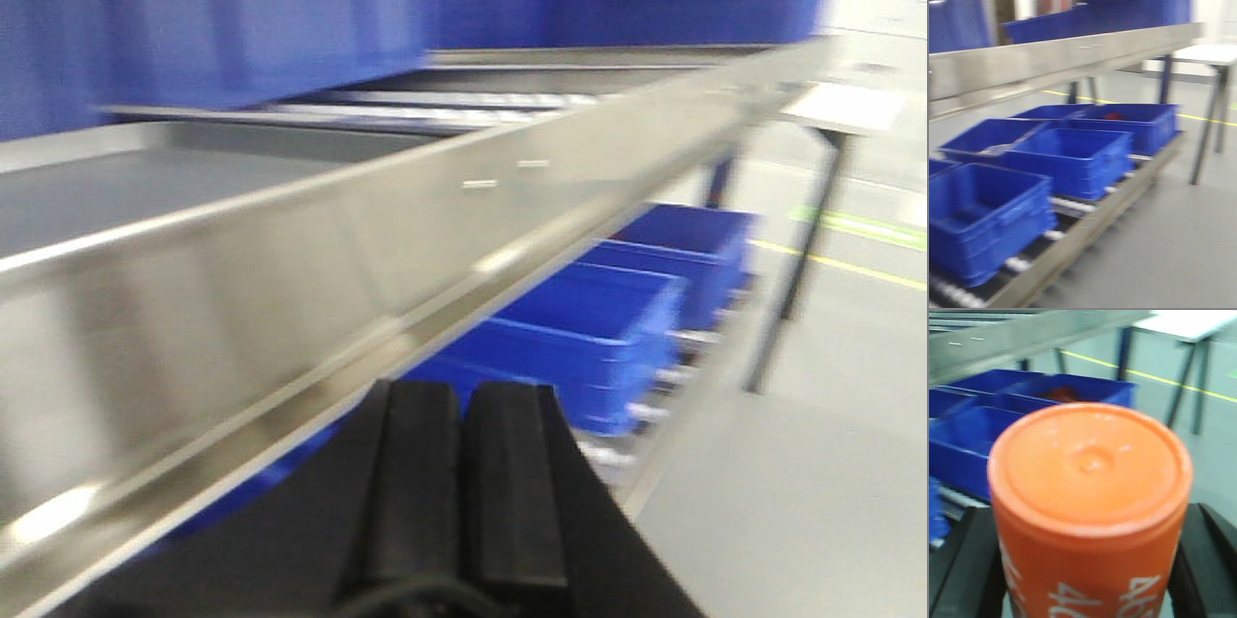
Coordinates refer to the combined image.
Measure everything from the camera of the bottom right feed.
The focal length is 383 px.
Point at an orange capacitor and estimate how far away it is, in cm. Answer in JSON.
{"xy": [1090, 509], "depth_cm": 7.6}
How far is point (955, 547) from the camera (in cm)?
9.3
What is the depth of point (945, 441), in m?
1.54
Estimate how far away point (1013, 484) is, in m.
0.08
